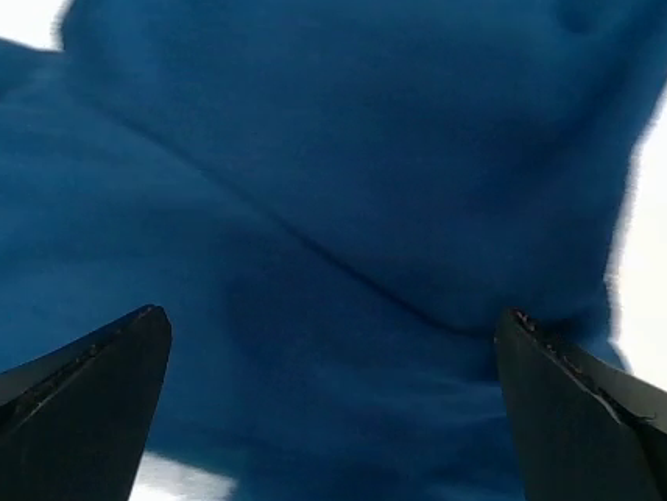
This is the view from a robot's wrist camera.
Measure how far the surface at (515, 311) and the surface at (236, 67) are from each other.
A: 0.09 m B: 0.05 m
A: 0.09 m
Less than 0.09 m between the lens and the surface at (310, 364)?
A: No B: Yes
A: No
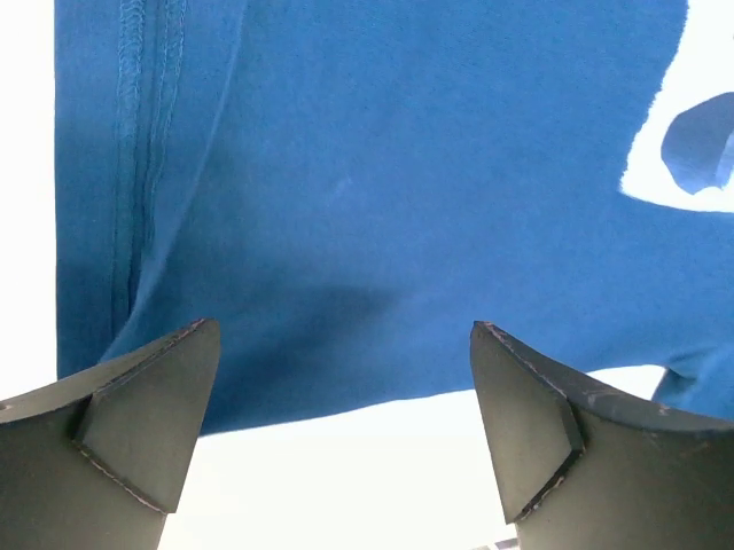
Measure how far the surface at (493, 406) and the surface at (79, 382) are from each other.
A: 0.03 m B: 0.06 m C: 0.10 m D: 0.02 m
C: 0.10 m
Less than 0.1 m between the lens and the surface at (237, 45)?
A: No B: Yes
A: No
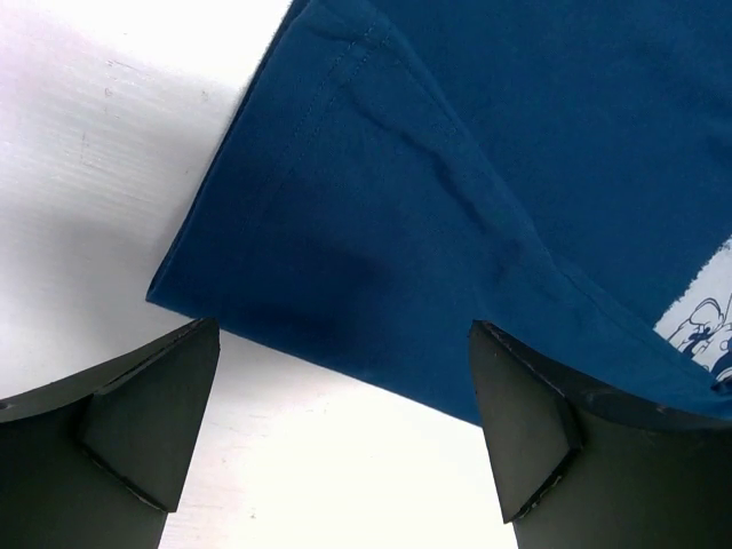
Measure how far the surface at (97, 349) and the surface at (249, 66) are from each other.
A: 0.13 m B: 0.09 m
A: 0.13 m
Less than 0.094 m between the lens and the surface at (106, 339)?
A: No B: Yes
A: No
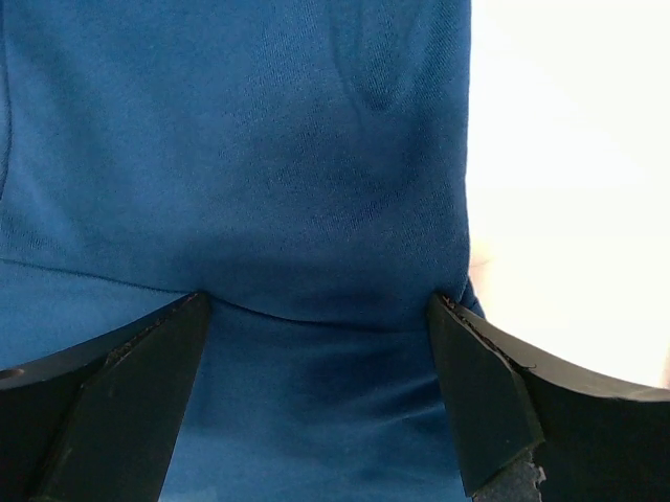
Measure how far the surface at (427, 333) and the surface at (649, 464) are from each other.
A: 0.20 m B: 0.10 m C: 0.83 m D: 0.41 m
B: 0.10 m
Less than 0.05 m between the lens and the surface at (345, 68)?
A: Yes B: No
B: No
